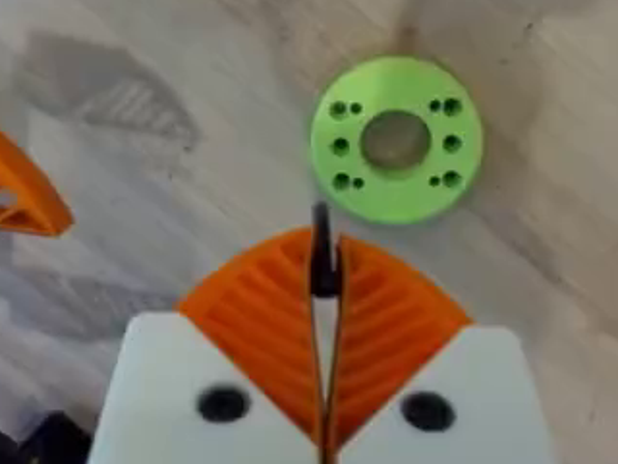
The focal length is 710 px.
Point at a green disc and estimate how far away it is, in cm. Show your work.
Pixel: (393, 180)
Edge pixels: (311, 140), (481, 140)
Apparent size = 481 − 311 = 170 px
True size ≈ 8.8 cm
Distance from the camera = focal length × true size ÷ apparent size = 710 × 8.8 ÷ 170 = 36.8 cm
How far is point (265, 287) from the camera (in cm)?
16.9
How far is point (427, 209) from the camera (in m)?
0.379
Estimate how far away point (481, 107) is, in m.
0.374
